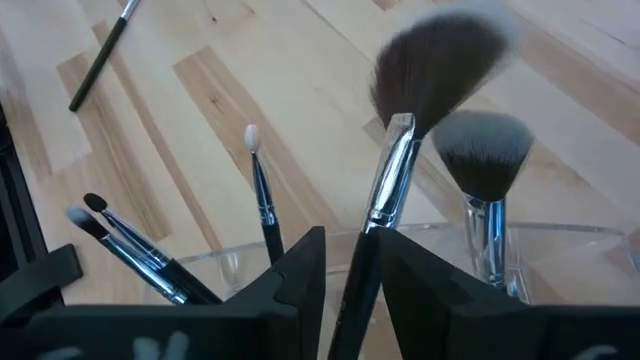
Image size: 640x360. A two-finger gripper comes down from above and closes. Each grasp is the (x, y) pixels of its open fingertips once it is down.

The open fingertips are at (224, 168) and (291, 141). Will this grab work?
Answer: Yes

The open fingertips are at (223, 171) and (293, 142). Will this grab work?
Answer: Yes

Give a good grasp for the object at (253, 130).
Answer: [[228, 162], [283, 132]]

